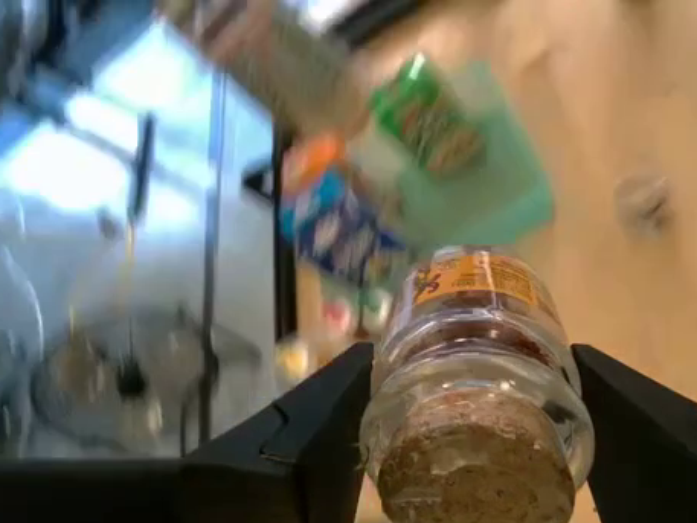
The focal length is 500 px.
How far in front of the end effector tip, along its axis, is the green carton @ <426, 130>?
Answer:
43 cm.
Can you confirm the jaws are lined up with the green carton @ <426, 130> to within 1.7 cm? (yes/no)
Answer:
No.
